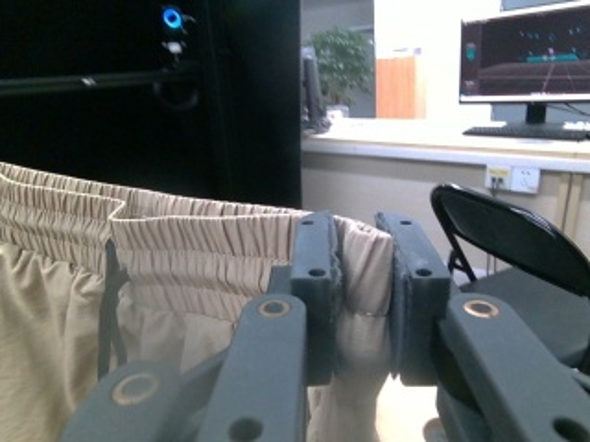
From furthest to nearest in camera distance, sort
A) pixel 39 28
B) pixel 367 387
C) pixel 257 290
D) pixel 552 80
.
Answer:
1. pixel 552 80
2. pixel 39 28
3. pixel 257 290
4. pixel 367 387

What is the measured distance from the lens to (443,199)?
1004 millimetres

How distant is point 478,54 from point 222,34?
1039 millimetres

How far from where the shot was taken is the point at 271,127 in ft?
5.131

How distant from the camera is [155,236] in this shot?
194mm

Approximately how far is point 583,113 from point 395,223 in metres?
1.849

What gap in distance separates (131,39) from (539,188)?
152.9cm

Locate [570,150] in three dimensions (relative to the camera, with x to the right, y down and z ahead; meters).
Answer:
(0.904, -0.233, 1.254)

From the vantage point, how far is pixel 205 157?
1.790 metres

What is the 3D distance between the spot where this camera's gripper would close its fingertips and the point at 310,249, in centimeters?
2.2

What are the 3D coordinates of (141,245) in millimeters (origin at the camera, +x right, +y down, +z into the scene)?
(-73, 12, 196)

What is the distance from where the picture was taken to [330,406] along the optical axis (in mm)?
108

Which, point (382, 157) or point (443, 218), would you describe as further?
point (382, 157)

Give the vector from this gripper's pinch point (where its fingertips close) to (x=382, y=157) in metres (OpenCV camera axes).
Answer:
(0.355, -0.274, 1.558)

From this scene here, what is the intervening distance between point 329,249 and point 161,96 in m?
1.640

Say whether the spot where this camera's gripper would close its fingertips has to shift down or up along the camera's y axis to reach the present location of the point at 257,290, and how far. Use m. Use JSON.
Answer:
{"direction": "down", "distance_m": 0.022}

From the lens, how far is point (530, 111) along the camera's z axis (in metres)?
1.621

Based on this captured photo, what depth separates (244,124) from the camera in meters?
1.647

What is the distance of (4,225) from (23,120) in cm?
125.4

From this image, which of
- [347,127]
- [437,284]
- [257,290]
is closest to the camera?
[437,284]

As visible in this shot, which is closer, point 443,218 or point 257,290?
point 257,290

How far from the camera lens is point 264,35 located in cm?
144.7

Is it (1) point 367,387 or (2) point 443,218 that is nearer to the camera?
(1) point 367,387

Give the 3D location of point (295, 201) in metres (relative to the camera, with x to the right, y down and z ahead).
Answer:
(0.007, -0.077, 1.605)

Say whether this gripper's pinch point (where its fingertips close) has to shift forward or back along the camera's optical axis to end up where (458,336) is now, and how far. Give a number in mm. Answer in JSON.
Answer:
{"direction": "back", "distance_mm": 43}

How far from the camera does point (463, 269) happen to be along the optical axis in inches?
46.97

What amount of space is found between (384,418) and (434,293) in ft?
1.498
